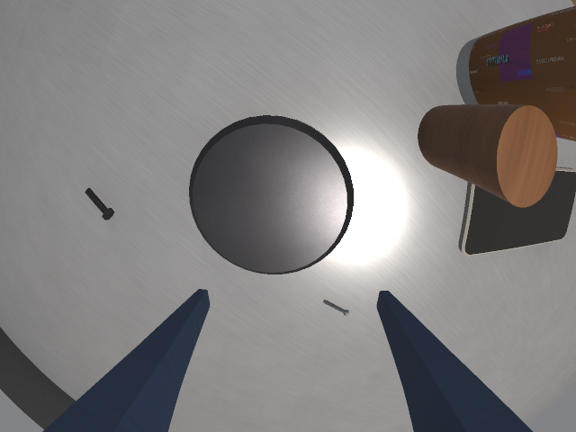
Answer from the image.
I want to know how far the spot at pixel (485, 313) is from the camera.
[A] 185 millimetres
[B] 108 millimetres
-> A
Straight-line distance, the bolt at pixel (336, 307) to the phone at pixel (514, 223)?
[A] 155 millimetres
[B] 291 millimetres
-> A
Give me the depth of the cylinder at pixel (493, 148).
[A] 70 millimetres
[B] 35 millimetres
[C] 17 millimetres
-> A
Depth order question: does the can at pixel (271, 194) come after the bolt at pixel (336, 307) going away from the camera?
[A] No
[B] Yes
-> A
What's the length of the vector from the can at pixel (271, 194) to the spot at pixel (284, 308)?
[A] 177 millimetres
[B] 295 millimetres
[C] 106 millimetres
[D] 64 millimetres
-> C
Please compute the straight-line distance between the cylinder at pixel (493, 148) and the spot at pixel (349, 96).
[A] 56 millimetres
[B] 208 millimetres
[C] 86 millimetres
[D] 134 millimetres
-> C
